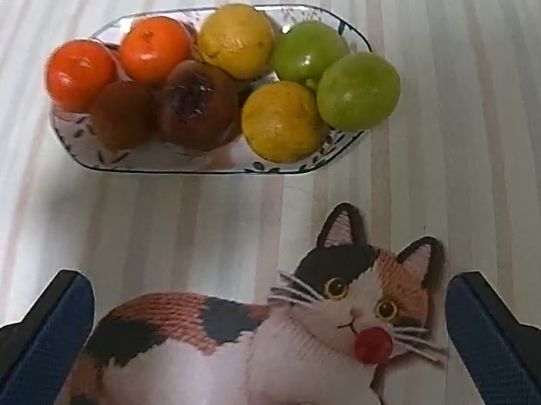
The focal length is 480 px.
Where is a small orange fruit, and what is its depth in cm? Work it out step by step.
Pixel: (157, 44)
Edges: (126, 72), (181, 23)
Apparent size = √((181 - 126)² + (72 - 23)²) = 74 px
Actual size ≈ 6.1 cm
Depth = focal length · actual size / apparent size = 480 · 6.1 / 74 = 39.6 cm
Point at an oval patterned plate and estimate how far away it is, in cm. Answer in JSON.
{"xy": [234, 159], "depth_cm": 36.0}
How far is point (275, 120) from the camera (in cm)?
32.1
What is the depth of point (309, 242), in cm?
34.1
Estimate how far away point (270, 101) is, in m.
0.325
